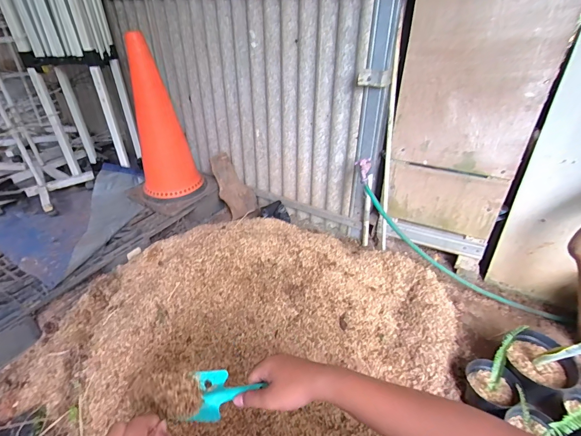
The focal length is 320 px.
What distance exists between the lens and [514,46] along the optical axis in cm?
83.6

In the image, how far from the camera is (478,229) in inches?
44.69

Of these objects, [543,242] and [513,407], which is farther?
[543,242]

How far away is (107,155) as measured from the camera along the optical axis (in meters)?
1.710

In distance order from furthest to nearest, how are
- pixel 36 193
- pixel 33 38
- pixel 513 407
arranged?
pixel 36 193 → pixel 33 38 → pixel 513 407

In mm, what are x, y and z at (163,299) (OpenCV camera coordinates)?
(-333, 214, 830)

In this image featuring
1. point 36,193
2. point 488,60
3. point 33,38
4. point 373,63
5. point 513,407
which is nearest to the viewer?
point 513,407

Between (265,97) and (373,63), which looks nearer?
(373,63)

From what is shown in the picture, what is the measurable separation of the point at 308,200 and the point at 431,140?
55.6cm

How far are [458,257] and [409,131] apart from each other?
53.5 cm

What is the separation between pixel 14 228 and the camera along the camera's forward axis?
4.194 feet

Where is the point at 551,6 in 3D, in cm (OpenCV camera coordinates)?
(64.6, -52.3, 78.6)

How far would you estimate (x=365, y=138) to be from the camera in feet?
3.758

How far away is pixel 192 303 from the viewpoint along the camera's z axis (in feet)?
2.750

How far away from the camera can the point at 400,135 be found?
1091 millimetres

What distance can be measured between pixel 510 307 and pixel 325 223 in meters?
0.746

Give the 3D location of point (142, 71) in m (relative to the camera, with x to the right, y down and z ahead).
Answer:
(-0.560, -0.553, 1.198)

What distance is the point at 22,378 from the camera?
2.885ft

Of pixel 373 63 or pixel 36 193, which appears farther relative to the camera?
pixel 36 193

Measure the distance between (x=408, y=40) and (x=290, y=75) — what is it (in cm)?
41.9

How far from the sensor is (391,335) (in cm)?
93.6

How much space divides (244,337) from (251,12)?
1.100 m

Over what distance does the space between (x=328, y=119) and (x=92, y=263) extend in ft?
3.279
